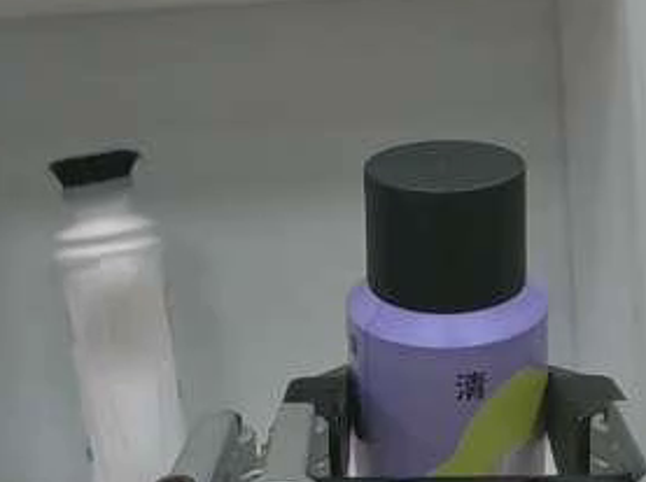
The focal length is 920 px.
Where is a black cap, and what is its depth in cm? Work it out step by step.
Position in the image: (96, 168)
Endpoints: (53, 176), (136, 161)
Span in the image = sqrt((136 - 53)**2 + (176 - 161)**2) = 84 px
Physical span ~ 2.9 cm
Distance = focal length * physical span / span in the image = 920 * 2.9 / 84 = 31.8 cm
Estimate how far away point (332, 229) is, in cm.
40.3
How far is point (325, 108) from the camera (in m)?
0.398
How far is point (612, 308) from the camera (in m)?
0.343
